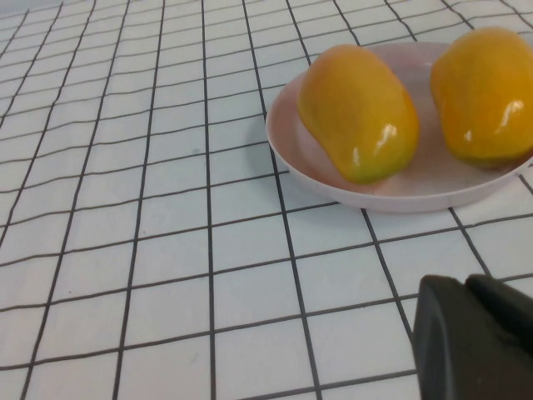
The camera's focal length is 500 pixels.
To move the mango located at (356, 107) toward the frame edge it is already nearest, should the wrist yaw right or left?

left

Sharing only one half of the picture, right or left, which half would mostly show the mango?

right

